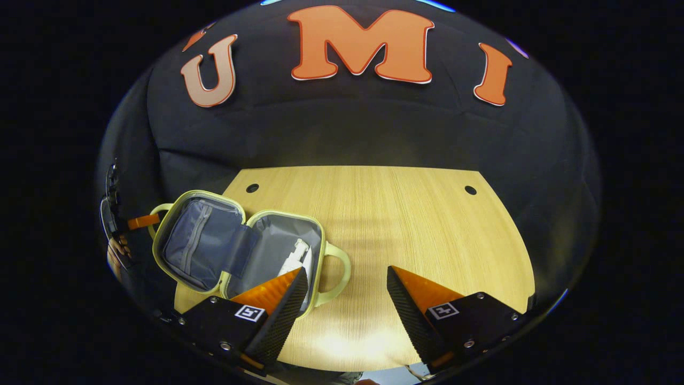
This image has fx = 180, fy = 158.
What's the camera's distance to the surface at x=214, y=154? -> approx. 517 millimeters
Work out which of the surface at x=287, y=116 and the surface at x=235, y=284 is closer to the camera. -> the surface at x=235, y=284
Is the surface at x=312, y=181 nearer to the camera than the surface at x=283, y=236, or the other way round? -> the surface at x=283, y=236
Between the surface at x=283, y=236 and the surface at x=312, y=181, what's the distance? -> approx. 272 millimeters
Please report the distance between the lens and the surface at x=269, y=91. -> approx. 371 millimeters
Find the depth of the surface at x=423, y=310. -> approx. 69 millimeters
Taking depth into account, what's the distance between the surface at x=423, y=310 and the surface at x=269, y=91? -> approx. 578 millimeters
